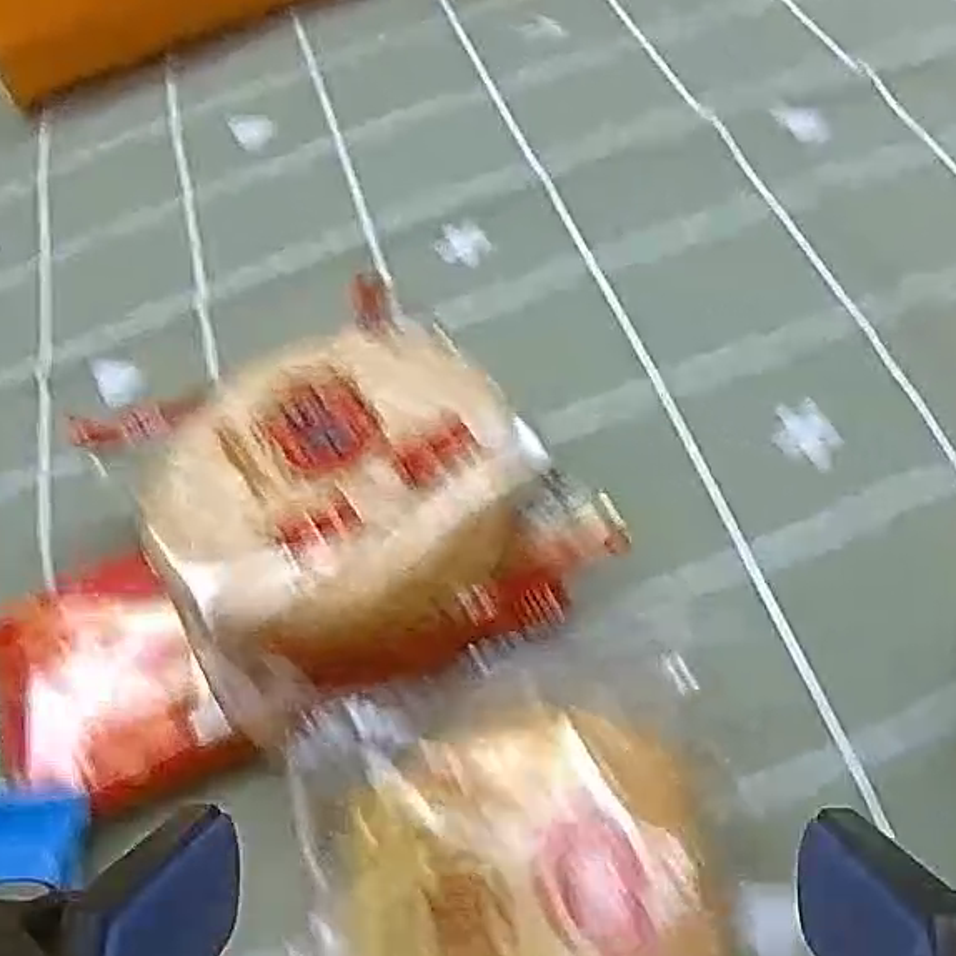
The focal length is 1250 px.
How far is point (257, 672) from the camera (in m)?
0.234
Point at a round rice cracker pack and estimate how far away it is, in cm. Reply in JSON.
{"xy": [333, 478], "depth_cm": 24.3}
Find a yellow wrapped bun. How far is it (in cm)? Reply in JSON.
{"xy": [533, 911], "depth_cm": 17.8}
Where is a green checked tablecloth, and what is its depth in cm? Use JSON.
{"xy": [667, 162], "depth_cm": 32.9}
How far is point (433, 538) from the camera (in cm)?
23.2
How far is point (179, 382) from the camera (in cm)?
31.8
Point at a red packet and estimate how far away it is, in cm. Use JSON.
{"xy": [75, 687], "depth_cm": 25.4}
